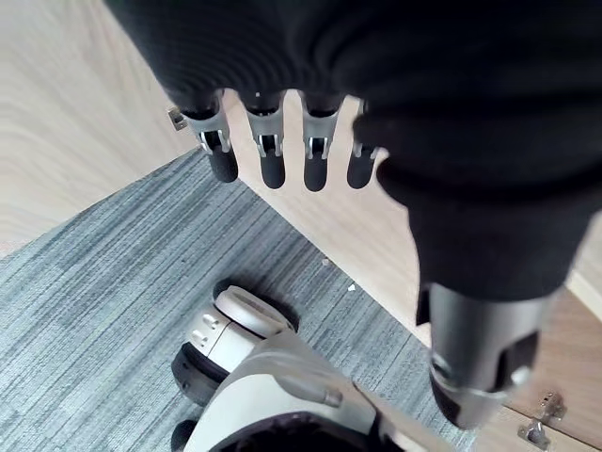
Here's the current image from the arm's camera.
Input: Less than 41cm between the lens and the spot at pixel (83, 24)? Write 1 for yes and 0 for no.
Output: 1
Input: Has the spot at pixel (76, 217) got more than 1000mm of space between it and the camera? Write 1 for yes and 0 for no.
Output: 0
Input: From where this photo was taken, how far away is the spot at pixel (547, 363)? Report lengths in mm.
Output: About 555mm.
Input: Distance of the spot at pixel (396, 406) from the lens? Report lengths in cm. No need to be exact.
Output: About 62cm.
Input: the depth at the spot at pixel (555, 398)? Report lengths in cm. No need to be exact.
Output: About 51cm.
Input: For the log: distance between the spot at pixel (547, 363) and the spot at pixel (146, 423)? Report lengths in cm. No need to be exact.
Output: About 77cm.
